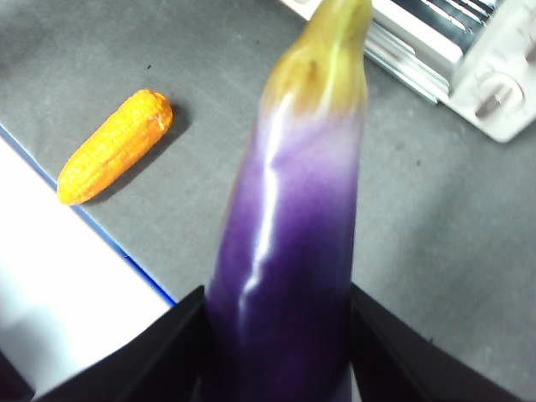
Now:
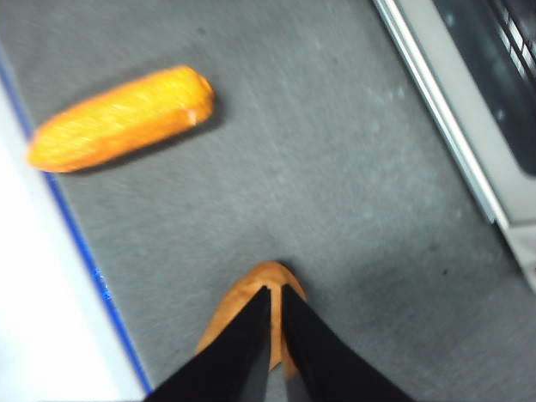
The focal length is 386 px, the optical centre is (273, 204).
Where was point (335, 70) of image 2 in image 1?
[261, 49]
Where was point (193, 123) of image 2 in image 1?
[163, 128]
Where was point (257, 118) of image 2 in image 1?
[214, 109]
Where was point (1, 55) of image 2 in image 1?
[17, 143]
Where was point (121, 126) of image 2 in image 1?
[110, 148]
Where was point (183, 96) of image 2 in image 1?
[145, 109]
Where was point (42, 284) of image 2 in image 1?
[101, 289]
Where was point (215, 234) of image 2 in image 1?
[215, 205]
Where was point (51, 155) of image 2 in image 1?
[72, 189]
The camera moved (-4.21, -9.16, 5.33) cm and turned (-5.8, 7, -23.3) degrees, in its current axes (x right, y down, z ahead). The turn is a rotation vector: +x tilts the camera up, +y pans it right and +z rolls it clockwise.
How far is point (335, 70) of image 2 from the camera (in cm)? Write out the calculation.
Match in image 1: (261, 49)
Lens distortion: small
Without the rotation = (261, 49) rotated by (5.8, -7, 23.3) degrees = (287, 1)
Shift in y = 1 − 70 = -69 px
Pixels from centre = 1 − 204 = -203 px
Depth = (focal length × move down − pixels from centre × move ahead) / shift = (386 × (-9.16) − (-203) × 5.33) / (-69) = (-3535.76 − (-1081.99)) / (-69) = -2453.77 / (-69) = 35.6 cm
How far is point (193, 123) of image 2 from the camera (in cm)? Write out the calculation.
Match in image 1: (163, 128)
Lens distortion: small
Without the rotation = (163, 128) rotated by (5.8, -7, 23.3) degrees = (158, 33)
Shift in y = 33 − 123 = -90 px
Pixels from centre = 33 − 204 = -171 px
Depth = (focal length × move down − pixels from centre × move ahead) / shift = (386 × (-9.16) − (-171) × 5.33) / (-90) = (-3535.76 − (-911.43)) / (-90) = -2624.33 / (-90) = 29.2 cm
